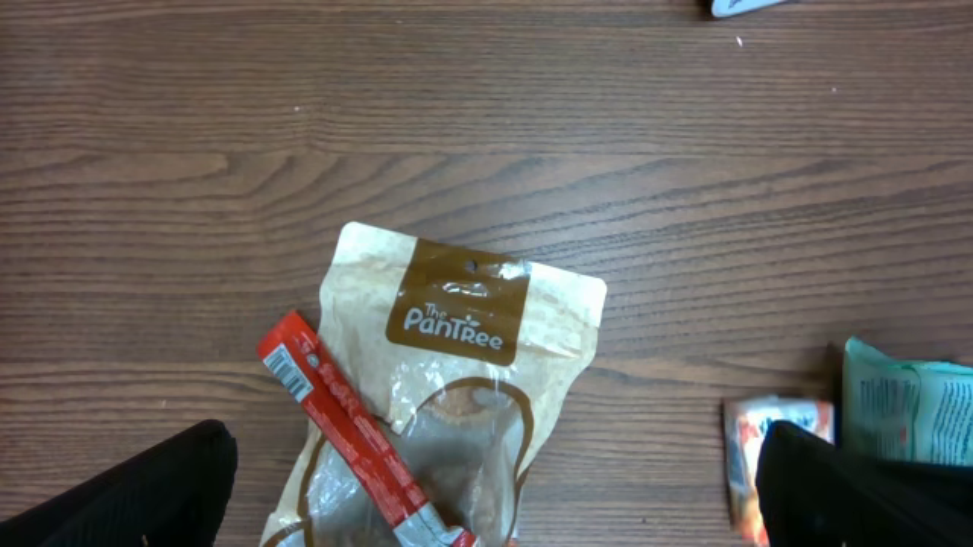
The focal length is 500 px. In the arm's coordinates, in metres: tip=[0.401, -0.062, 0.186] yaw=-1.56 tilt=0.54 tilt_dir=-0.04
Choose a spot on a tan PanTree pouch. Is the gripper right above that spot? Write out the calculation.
Tan PanTree pouch: at (458, 331)
Spot straight below the gripper: (477, 367)
Gap right in the image ≈ -0.010 m
Gap up in the image ≈ 0.017 m
Image right, in the arm's axes = (cos(yaw), sin(yaw)) = (cos(-1.56), sin(-1.56)) = (0.011, -1.000)
Image up, in the arm's axes = (-sin(yaw), cos(yaw)) = (1.000, 0.011)
Move = gap right × image right + gap up × image up = -0.010 × (0.011, -1.000) + 0.017 × (1.000, 0.011) = (0.017, 0.010) m
Goal = tip + move = (0.401, -0.062) + (0.017, 0.010) = (0.418, -0.052) m
Length of the move = √(0.017² + 0.010²) = 0.01972 m
Lined up (within 0.02 m)? 0.01972 < 0.02, so yes
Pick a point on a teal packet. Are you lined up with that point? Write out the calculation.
Teal packet: at (906, 400)
Spot straight below the gripper: (477, 367)
Gap right in the image ≈ 0.229 m
Gap up in the image ≈ -0.016 m
Image right, in the arm's axes = (cos(yaw), sin(yaw)) = (cos(-1.56), sin(-1.56)) = (0.011, -1.000)
Image up, in the arm's axes = (-sin(yaw), cos(yaw)) = (1.000, 0.011)
Move = gap right × image right + gap up × image up = 0.229 × (0.011, -1.000) + (-0.016) × (1.000, 0.011) = (-0.013, -0.229) m
Goal = tip + move = (0.401, -0.062) + (-0.013, -0.229) = (0.388, -0.291) m
Length of the move = √((-0.013)² + (-0.229)²) = 0.229 m
Lined up (within 0.02 m)? 0.229 ≥ 0.02, so no
